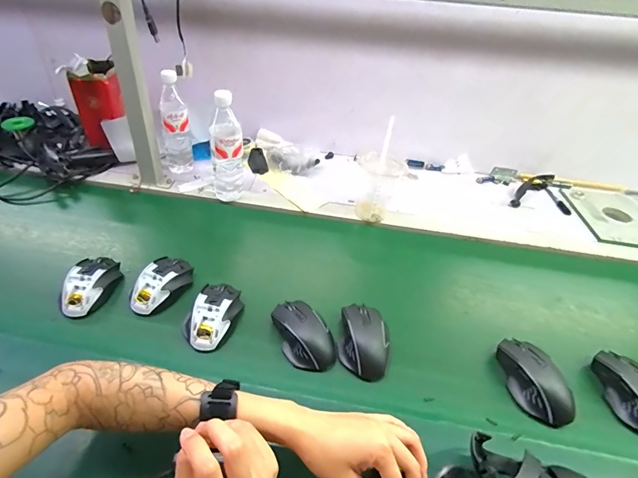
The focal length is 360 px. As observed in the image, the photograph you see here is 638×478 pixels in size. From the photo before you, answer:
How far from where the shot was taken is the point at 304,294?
2.678 feet

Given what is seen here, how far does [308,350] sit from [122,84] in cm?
62.3

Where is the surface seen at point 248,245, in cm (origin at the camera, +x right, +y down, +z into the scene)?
(-15.8, 1.4, 78.8)

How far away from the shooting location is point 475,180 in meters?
0.99

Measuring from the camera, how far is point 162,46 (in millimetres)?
702

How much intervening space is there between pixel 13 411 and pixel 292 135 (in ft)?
2.76

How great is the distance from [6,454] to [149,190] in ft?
2.04

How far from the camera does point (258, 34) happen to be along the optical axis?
795mm

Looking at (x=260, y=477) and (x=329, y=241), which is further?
(x=329, y=241)

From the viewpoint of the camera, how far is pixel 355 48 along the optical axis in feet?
2.76

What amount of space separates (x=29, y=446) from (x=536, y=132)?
3.583 feet

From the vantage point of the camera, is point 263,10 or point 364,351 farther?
point 263,10

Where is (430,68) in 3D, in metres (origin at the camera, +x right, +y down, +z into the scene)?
(0.246, -0.386, 0.857)

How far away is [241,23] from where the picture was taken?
0.76 metres

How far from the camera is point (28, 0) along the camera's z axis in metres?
0.84

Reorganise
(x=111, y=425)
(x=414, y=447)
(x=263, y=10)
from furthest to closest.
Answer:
(x=263, y=10)
(x=414, y=447)
(x=111, y=425)

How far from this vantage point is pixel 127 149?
0.81 metres

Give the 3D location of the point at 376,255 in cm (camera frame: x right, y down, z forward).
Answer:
(11.8, 3.4, 79.8)

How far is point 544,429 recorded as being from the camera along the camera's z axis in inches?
19.85

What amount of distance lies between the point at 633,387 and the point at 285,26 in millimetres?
865

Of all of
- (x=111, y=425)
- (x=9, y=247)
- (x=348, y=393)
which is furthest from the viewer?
(x=9, y=247)

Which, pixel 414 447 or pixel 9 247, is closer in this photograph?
pixel 414 447

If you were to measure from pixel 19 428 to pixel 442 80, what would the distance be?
0.95 meters
